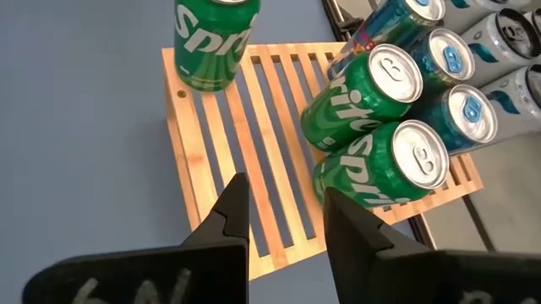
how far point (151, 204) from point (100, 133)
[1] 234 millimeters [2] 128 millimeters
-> 2
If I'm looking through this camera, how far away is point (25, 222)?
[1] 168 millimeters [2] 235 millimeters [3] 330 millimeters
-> 3
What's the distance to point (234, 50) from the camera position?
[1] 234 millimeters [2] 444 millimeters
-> 1
